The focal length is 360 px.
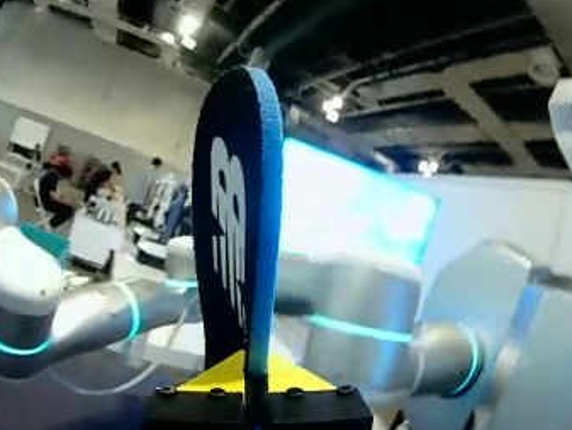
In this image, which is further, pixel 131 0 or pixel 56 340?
pixel 131 0

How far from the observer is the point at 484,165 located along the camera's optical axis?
22.059 ft

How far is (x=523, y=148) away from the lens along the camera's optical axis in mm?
6009

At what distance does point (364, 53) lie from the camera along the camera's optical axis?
19.085 ft

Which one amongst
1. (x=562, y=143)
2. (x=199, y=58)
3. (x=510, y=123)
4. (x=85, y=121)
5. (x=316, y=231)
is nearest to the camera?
(x=562, y=143)

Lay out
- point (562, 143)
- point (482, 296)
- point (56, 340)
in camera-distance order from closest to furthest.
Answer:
point (56, 340), point (562, 143), point (482, 296)

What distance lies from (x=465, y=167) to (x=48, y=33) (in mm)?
9642

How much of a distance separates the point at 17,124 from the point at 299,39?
19.355ft

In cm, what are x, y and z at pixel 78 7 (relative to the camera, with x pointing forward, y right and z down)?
(595.8, -446.4, -459.1)

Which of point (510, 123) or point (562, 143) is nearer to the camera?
point (562, 143)

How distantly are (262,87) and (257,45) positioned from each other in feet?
24.058

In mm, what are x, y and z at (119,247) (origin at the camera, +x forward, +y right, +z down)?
(3856, -1930, 379)

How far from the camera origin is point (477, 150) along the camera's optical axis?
6574 millimetres

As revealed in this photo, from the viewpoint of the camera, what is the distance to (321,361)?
1.198ft

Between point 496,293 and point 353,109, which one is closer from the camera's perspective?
point 496,293

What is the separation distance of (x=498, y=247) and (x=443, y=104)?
651.3cm

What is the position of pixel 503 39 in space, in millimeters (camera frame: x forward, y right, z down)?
(4143, 3261, -2555)

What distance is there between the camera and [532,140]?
5.643 m

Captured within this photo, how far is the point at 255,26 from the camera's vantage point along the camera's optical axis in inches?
238.05

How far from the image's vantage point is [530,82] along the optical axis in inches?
178.55

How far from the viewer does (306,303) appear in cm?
41.6

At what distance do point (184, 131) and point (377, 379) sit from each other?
25.262 ft

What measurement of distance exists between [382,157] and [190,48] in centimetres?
490.7
